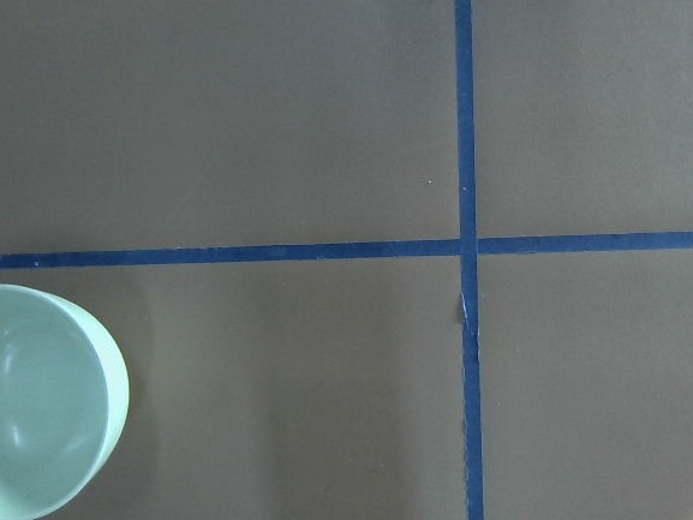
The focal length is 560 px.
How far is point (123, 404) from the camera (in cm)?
33.8
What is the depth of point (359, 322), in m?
0.351
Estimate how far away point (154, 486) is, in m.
0.365
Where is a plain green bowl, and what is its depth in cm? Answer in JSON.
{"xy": [63, 368], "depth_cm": 36.2}
